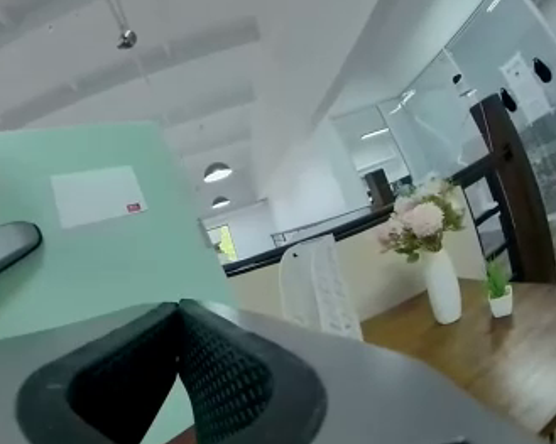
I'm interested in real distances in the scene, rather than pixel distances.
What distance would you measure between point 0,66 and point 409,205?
3.801 m

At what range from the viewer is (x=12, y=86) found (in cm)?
172.1

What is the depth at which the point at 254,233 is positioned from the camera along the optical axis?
7.412 meters

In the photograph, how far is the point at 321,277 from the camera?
0.485 meters

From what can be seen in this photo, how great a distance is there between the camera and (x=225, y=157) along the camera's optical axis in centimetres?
632.9

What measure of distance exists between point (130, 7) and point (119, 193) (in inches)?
117.36

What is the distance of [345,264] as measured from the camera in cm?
84.9

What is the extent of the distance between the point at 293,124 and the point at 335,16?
1817mm

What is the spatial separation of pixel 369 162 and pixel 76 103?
475.2 cm

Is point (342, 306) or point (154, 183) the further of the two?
point (342, 306)

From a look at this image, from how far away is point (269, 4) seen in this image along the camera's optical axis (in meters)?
2.465

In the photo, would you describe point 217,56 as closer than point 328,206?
Yes

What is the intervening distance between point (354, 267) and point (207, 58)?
3.502 meters

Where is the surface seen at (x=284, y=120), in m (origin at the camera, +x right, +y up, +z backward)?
(0.158, 1.490, -3.715)

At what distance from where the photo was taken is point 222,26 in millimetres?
2693

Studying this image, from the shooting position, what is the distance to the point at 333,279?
51.4 centimetres

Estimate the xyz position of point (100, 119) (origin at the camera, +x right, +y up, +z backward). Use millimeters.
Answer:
(-2771, 1635, -3163)

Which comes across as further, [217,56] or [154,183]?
[217,56]

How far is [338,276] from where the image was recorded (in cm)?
53.1

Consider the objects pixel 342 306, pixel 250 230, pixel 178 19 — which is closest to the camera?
pixel 342 306

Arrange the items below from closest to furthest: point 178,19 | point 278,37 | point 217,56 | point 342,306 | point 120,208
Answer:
1. point 120,208
2. point 342,306
3. point 178,19
4. point 278,37
5. point 217,56

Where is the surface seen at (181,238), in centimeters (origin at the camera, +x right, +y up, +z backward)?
(-9.9, -2.0, -25.8)

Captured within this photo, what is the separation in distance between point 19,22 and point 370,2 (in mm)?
3116
